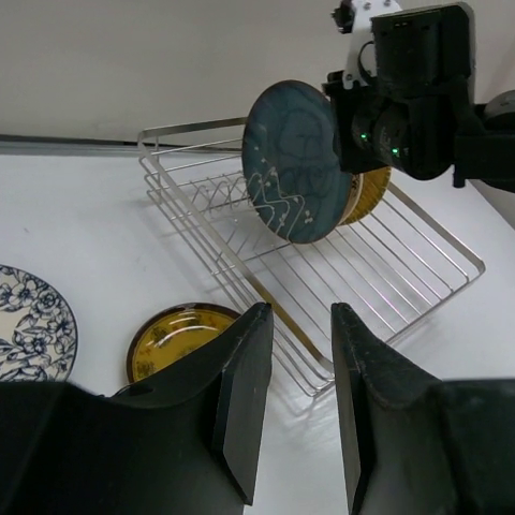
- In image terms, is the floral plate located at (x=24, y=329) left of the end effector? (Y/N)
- Y
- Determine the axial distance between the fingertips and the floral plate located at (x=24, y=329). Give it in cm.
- Approximately 12.9cm
